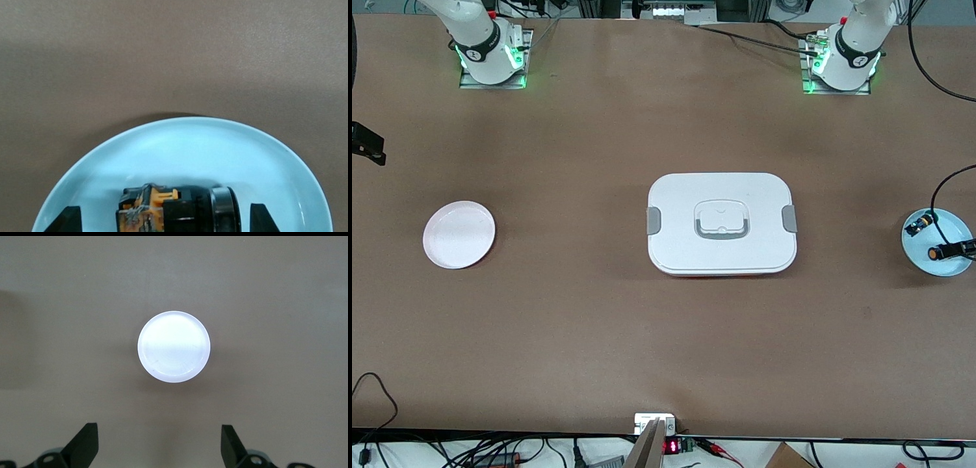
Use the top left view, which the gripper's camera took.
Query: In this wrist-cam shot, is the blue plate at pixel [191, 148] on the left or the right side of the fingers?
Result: Right!
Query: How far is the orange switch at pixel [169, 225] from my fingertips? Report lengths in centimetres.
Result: 1.2 cm.
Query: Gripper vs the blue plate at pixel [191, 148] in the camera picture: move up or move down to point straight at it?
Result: Shift up, then it points at the blue plate at pixel [191, 148].
